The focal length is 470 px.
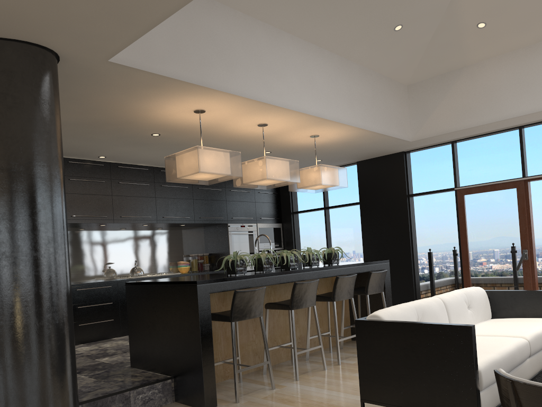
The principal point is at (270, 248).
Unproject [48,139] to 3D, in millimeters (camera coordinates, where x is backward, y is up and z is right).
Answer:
(-3128, 730, -1486)

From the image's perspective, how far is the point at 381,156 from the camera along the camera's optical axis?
7.68 metres

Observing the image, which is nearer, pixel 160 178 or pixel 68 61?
pixel 68 61

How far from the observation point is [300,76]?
16.5 feet

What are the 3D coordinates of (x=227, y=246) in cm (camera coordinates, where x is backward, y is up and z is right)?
(-827, 3, -77)

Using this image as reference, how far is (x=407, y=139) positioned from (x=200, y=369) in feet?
15.0

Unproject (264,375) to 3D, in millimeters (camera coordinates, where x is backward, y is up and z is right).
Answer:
(-4844, -1316, -69)

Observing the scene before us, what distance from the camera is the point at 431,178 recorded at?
723 cm

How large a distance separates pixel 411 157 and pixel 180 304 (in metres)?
4.94

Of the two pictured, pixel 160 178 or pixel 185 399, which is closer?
pixel 185 399

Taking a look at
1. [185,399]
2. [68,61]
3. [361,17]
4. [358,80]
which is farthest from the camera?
[358,80]

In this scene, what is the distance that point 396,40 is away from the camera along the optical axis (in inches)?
220

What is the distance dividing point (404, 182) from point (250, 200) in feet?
9.20

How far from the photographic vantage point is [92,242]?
23.5 feet

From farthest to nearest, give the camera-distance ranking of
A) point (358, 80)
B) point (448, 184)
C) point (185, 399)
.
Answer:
point (448, 184) → point (358, 80) → point (185, 399)

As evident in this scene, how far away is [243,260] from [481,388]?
8.08ft

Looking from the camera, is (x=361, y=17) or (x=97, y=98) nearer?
(x=97, y=98)

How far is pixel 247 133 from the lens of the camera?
5711 mm

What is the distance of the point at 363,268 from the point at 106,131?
3359mm

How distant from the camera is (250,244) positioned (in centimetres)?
860

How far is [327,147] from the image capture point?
22.2 ft

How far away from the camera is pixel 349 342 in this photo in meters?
6.28

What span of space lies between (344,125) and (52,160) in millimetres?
3550
